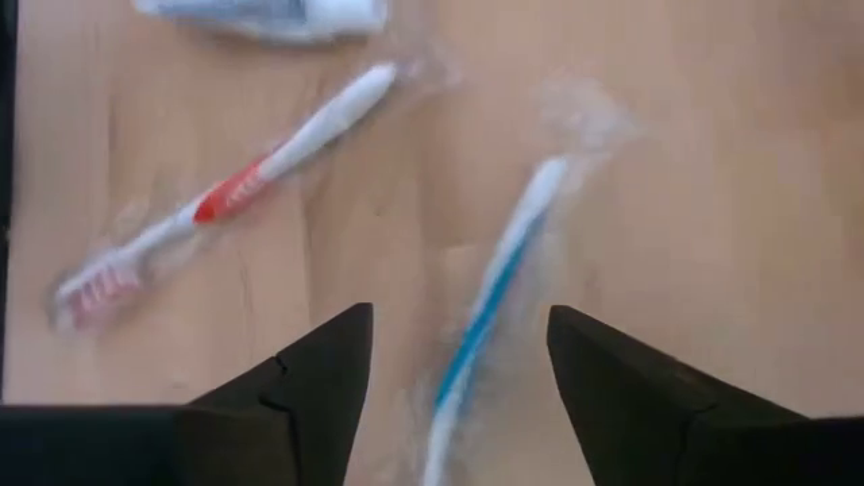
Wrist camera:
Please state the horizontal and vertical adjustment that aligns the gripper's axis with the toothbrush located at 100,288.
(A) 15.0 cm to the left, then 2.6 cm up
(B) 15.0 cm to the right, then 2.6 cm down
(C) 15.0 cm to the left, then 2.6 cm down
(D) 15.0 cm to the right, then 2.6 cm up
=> C
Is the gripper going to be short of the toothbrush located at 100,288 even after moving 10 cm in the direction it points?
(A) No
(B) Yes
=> A
